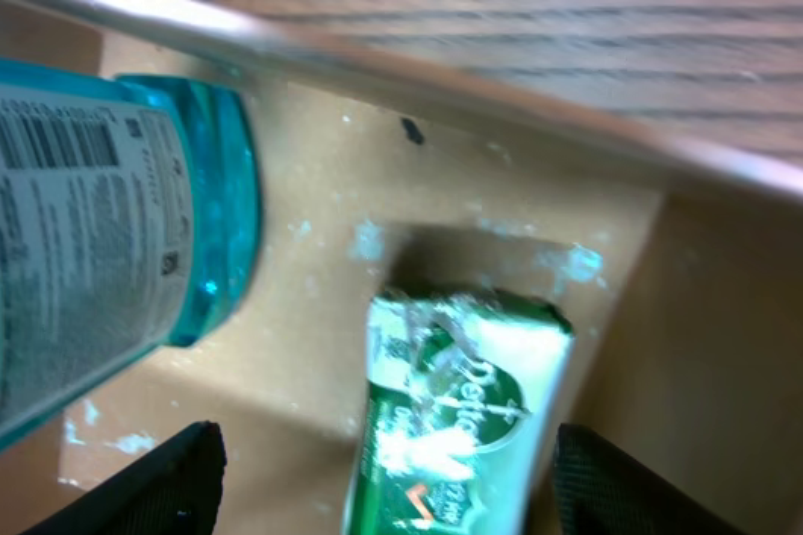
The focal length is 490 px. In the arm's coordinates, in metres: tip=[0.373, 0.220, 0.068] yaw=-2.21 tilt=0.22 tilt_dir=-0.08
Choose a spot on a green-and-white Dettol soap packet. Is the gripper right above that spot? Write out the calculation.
Green-and-white Dettol soap packet: at (467, 347)
Spot straight below the gripper: (400, 355)
Gap right in the picture ≈ 0.018 m
Gap up in the picture ≈ 0.004 m
Picture right, in the arm's axes = (cos(yaw), sin(yaw)) = (cos(-2.21), sin(-2.21)) = (-0.597, -0.803)
Picture up, in the arm's axes = (-sin(yaw), cos(yaw)) = (0.803, -0.597)
Move = gap right · picture right + gap up · picture up = 0.018 · (-0.597, -0.803) + 0.004 · (0.803, -0.597) = (-0.008, -0.017) m
New position = tip + move = (0.373, 0.220) + (-0.008, -0.017) = (0.365, 0.203) m
Distance to move = √((-0.008)² + (-0.017)²) = 0.019 m
Lined up (within 0.02 m)? 0.019 < 0.02, so yes
